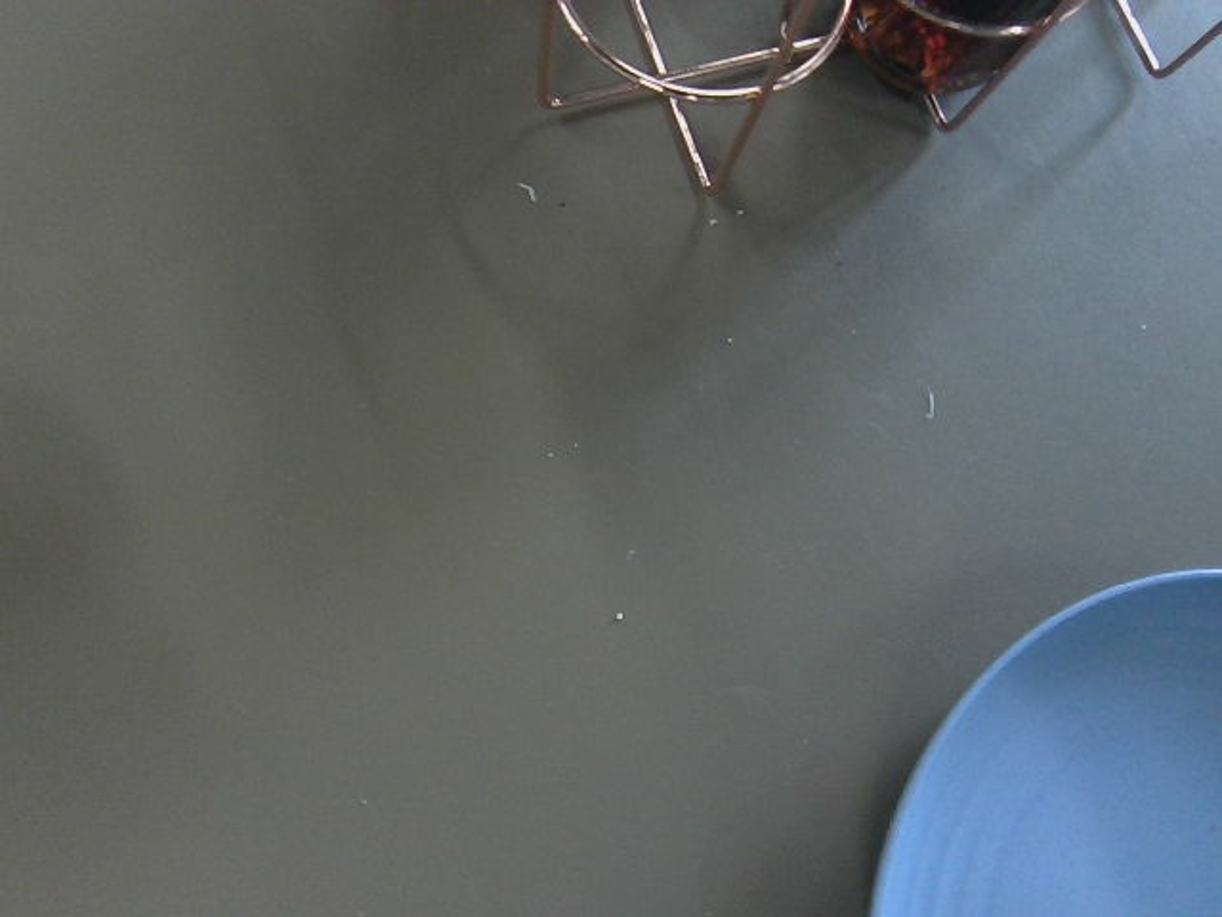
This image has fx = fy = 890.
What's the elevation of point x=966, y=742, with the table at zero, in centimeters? 1.6 centimeters.
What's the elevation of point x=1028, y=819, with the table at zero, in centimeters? 0.0 centimeters.
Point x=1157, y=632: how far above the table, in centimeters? 1.5 centimeters.
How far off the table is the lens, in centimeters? 26.5 centimeters.
